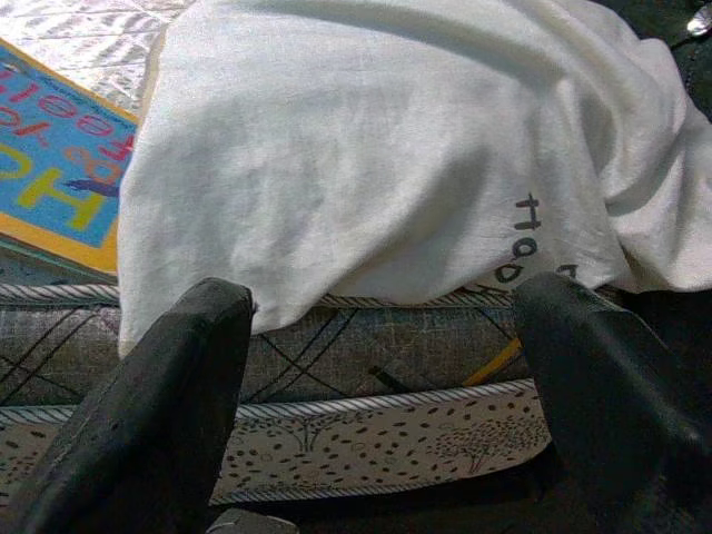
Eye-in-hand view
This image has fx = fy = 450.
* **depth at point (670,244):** 239 millimetres.
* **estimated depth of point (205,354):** 70 millimetres.
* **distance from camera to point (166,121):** 216 millimetres.
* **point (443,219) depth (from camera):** 221 millimetres.
